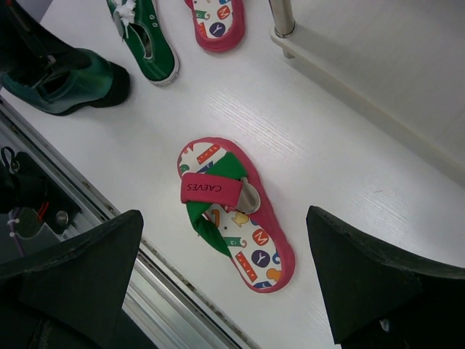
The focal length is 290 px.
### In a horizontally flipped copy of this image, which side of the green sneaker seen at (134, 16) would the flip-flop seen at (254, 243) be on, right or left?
left

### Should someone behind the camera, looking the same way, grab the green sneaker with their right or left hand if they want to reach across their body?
right

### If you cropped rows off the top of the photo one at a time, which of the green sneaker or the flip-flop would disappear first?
the green sneaker

